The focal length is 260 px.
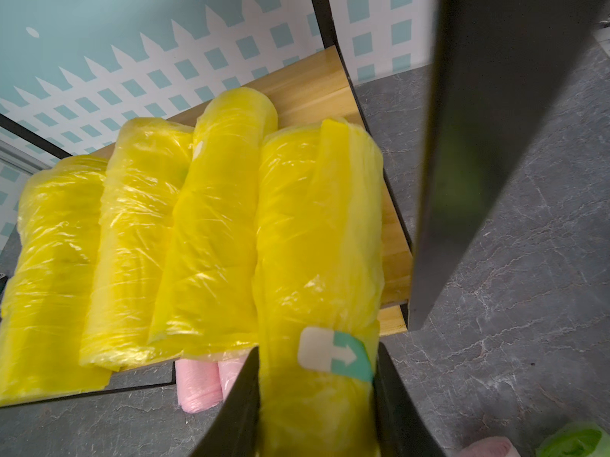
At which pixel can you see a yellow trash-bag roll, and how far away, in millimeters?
(317, 238), 92 millimeters

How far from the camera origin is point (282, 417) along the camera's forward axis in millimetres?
70

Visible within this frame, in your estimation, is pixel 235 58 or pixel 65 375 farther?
pixel 235 58

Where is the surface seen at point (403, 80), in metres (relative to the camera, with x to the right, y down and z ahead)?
(0.160, -0.224, 0.402)

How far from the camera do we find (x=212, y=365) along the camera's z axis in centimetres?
26.9

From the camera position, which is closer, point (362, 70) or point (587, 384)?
point (587, 384)

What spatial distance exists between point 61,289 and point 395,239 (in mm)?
182

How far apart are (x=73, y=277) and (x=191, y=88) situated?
1.477 feet

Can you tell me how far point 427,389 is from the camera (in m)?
0.248

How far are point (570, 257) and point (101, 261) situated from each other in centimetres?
38.9

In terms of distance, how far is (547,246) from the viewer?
0.848 feet

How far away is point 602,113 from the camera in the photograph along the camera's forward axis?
290 millimetres

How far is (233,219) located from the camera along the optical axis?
0.397ft

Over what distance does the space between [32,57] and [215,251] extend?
606 mm

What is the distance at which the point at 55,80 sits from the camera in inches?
18.94

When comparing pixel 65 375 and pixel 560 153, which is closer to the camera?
pixel 65 375

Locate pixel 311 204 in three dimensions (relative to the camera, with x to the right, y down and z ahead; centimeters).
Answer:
(0.3, -0.9, 9.9)

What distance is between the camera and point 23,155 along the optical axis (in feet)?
2.122
